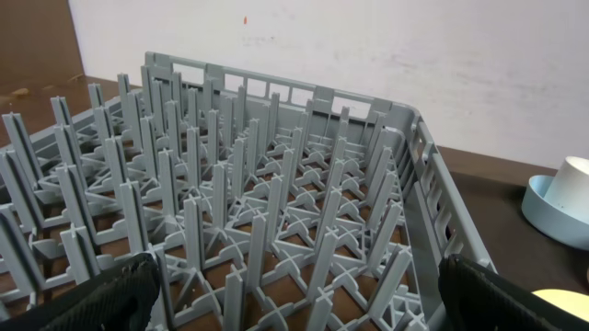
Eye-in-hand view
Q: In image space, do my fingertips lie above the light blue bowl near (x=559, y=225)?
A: No.
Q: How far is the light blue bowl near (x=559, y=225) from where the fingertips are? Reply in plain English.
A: Measured from the fingertips, the light blue bowl near (x=559, y=225) is 44.5 centimetres away.
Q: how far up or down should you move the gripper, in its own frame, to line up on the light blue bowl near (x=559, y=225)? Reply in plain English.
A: In the end effector's frame, the vertical correction needed to align with the light blue bowl near (x=559, y=225) is 16.4 centimetres down.
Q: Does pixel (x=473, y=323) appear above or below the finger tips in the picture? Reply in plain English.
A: In the picture, pixel (x=473, y=323) is below the finger tips.
